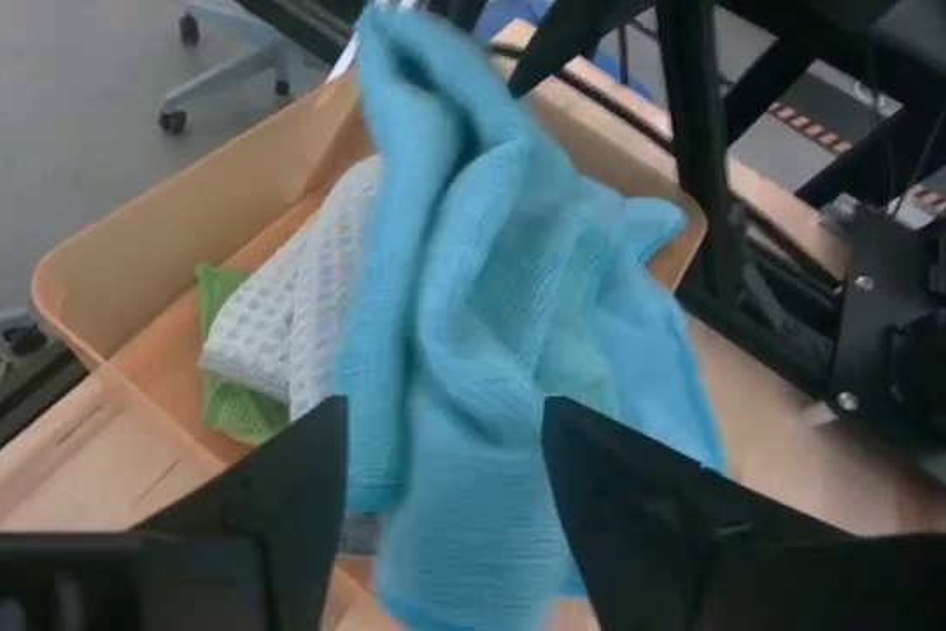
[request] In the gripper frame, what is the left/right and up/down move toward the cloth at (466, 570) (cm)?
[reply] right: 0.6, then down: 4.4
[request] Distance the end effector must still advance to draw level with the cloth at (466, 570) (cm)?
[reply] 0.6
